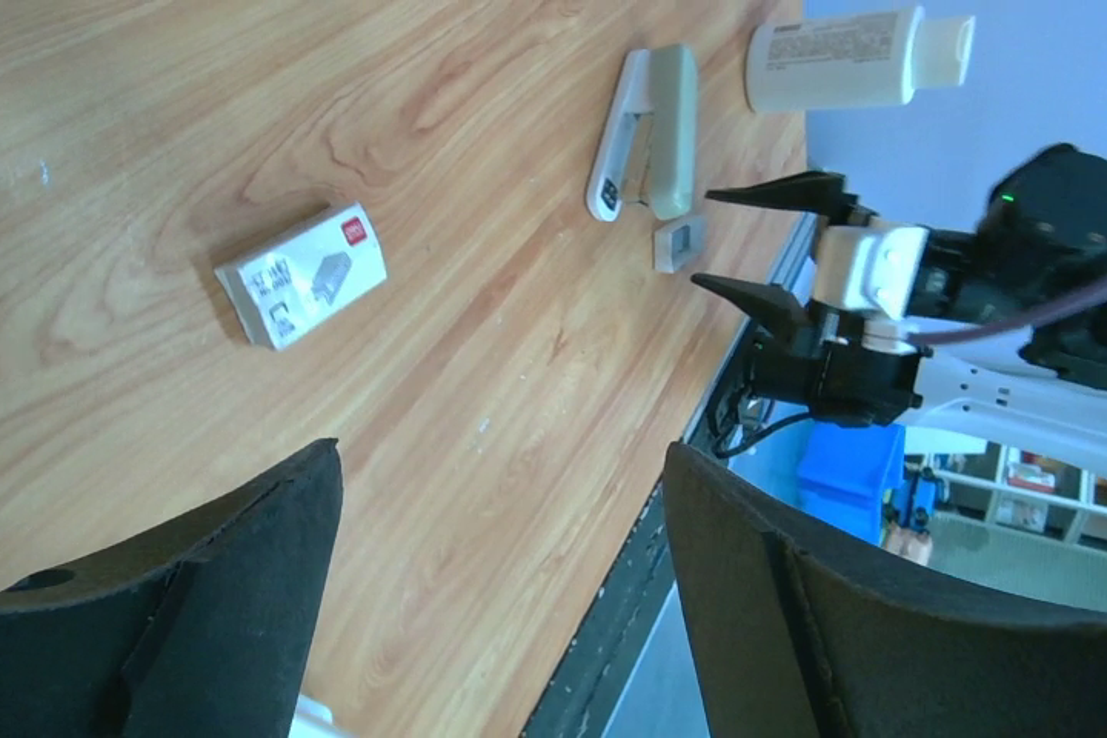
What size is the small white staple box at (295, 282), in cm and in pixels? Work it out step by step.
True span ≈ 5.6 cm
Opposite edges: (237, 314), (377, 240)
Span in pixels = √((377 - 237)² + (314 - 240)²) = 158 px
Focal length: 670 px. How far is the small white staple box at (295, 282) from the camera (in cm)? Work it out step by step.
Distance = focal length × true span / span in pixels = 670 × 5.6 / 158 = 23.7 cm
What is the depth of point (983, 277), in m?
0.384
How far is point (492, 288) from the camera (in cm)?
33.2
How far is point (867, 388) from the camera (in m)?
0.582
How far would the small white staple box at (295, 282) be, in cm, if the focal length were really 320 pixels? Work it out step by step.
Distance = focal length × true span / span in pixels = 320 × 5.6 / 158 = 11.3 cm
